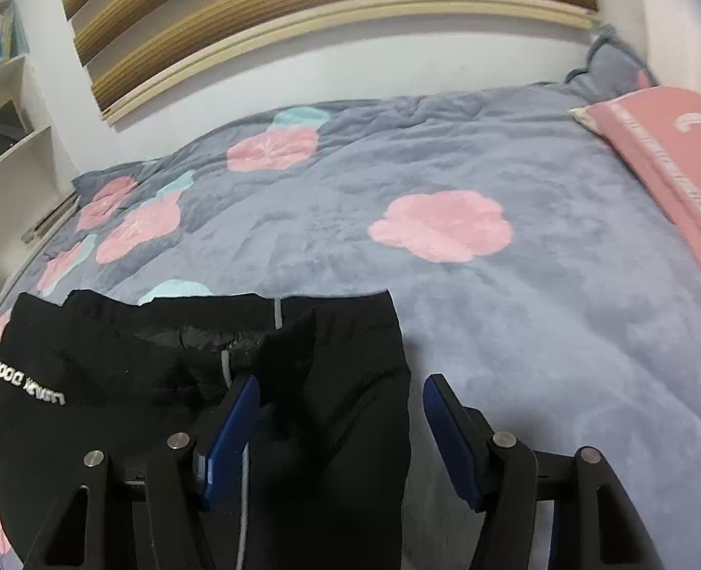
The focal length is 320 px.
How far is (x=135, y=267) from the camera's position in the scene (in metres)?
0.42

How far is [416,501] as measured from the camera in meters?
0.16

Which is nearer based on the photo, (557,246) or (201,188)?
(557,246)

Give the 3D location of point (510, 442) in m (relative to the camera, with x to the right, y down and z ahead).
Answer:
(0.044, 0.042, 0.070)

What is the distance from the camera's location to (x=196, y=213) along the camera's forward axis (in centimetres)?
48.5

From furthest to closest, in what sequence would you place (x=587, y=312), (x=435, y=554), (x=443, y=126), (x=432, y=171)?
1. (x=443, y=126)
2. (x=432, y=171)
3. (x=587, y=312)
4. (x=435, y=554)

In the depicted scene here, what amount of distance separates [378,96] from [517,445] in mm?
752

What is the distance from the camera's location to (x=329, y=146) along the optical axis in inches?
21.31

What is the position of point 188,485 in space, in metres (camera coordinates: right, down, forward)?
(-0.040, 0.049, 0.058)

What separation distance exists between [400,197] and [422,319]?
0.19 meters

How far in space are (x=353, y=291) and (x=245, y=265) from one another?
0.473 feet

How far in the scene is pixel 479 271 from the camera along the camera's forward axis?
10.50 inches

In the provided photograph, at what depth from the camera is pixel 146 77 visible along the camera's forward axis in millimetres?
562

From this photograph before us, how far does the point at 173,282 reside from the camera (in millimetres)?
365

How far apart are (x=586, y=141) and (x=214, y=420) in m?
0.60

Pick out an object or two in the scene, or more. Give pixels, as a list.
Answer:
- trousers (292, 391)

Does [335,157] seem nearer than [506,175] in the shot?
No

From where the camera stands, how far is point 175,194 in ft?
1.83
